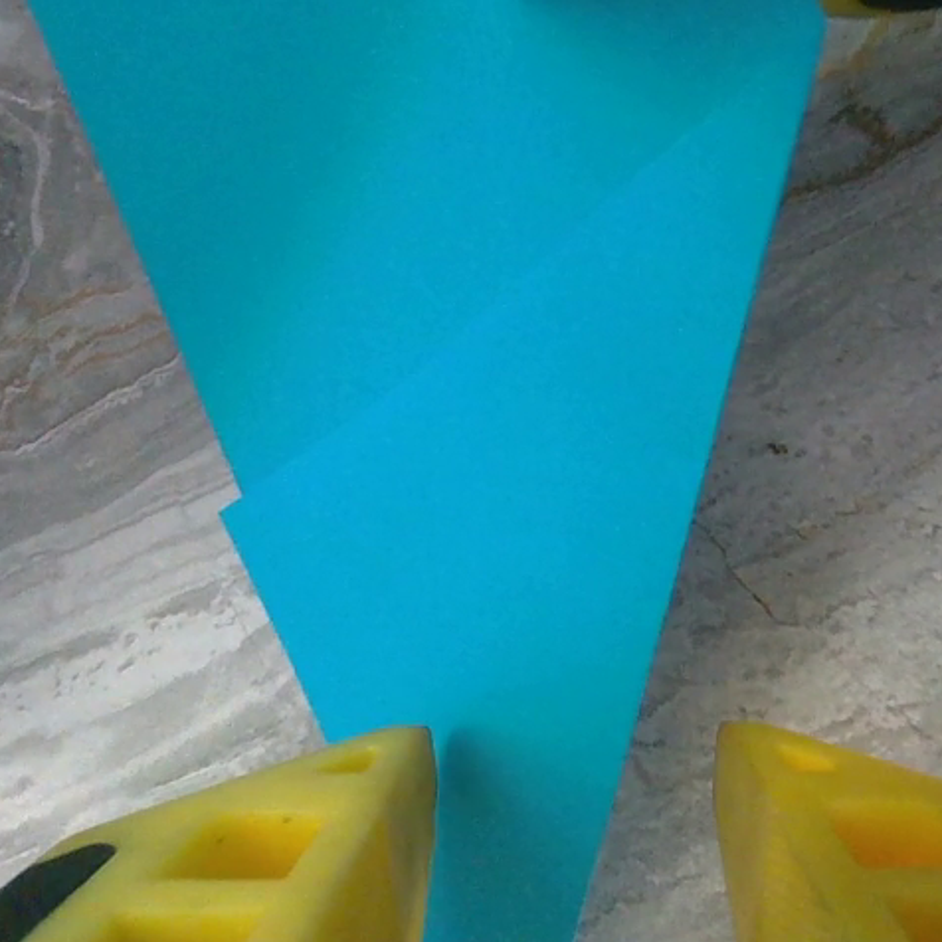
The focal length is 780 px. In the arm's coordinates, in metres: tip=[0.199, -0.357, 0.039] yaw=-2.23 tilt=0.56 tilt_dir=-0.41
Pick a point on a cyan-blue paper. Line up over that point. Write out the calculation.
Cyan-blue paper: pixel (452, 238)
Going straight down, the gripper lands at: (584, 743)
Offset right in the image ≈ -0.020 m
Offset up in the image ≈ 0.072 m
Image right, in the arm's axes = (cos(yaw), sin(yaw)) = (cos(-2.23), sin(-2.23)) = (-0.612, -0.790)
Image up, in the arm's axes = (-sin(yaw), cos(yaw)) = (0.790, -0.612)
Move = offset right · image right + offset up · image up = -0.020 · (-0.612, -0.790) + 0.072 · (0.790, -0.612) = (0.069, -0.028) m
Goal = tip + move = (0.199, -0.357) + (0.069, -0.028) = (0.268, -0.385) m
Length of the move = √(0.069² + (-0.028)²) = 0.074 m
Lined up to begin with (within 0.02 m)? 0.074 ≥ 0.02, so no
